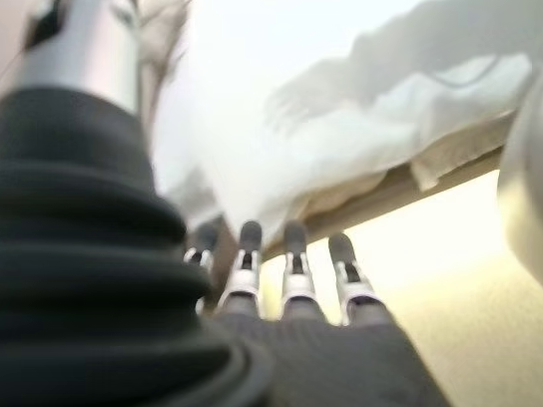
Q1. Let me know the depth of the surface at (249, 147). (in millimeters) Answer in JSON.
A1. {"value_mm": 565}

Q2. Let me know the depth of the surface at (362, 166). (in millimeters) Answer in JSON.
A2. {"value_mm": 474}

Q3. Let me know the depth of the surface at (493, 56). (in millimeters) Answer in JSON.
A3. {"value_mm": 396}

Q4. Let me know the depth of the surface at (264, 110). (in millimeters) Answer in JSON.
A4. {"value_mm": 535}

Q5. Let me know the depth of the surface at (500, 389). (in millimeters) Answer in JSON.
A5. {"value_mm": 516}

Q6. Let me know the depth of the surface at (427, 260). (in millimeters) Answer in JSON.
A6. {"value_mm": 646}

